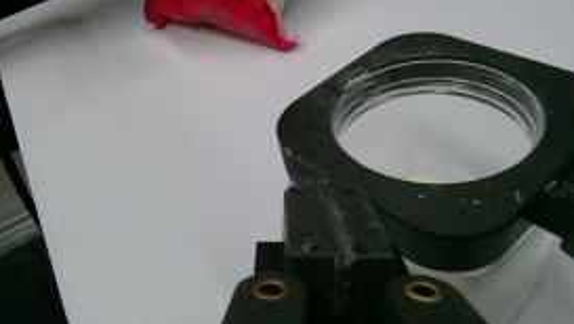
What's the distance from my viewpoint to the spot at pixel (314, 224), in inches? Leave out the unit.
3.4
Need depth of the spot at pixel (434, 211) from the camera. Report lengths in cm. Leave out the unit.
10.6
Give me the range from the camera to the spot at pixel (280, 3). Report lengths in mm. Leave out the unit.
336
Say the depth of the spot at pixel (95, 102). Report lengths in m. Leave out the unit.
0.331
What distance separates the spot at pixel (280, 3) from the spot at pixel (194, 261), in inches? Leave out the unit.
8.2
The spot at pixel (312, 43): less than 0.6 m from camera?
yes
